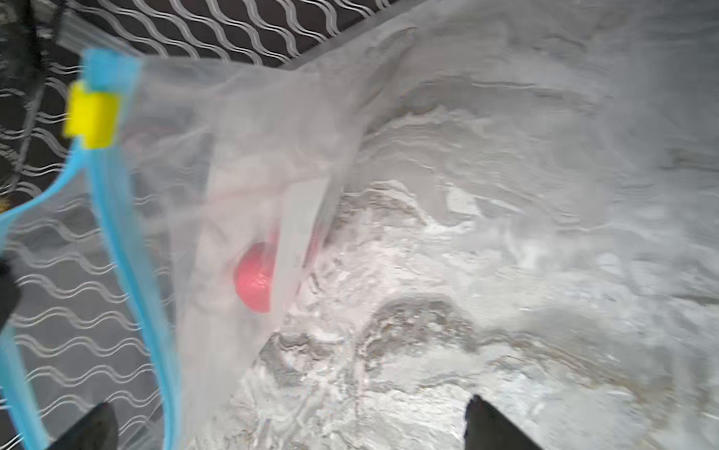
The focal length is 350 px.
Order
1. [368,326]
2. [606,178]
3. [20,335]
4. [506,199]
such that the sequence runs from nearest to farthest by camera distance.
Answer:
[20,335] → [606,178] → [506,199] → [368,326]

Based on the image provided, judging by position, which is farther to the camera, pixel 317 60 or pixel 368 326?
pixel 317 60

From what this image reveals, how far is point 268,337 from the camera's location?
0.44 metres

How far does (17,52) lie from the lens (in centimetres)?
35.3

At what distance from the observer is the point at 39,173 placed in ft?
1.50

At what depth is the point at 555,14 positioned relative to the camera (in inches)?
12.95

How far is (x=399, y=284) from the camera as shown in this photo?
35.7 centimetres

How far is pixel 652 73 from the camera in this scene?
284 mm

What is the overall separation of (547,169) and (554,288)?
0.280ft

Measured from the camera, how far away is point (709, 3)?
0.905 ft

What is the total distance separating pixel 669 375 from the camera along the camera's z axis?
0.814ft

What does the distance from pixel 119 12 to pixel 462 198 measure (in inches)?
21.96

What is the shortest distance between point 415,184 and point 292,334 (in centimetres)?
21.9

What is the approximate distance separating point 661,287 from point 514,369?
0.330 feet

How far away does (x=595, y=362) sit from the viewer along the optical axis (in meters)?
0.27

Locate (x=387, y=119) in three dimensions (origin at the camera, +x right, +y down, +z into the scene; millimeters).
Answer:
(27, -111, 407)

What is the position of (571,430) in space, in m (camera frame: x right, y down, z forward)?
(0.135, 0.127, 0.266)

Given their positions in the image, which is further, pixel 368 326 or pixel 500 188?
pixel 368 326

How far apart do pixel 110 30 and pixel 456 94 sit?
1.817ft

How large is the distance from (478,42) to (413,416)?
0.33 metres

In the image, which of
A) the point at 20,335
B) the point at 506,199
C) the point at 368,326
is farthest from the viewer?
the point at 368,326

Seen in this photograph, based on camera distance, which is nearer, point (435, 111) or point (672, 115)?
point (672, 115)

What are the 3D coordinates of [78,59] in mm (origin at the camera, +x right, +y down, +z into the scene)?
(-470, -260, 509)
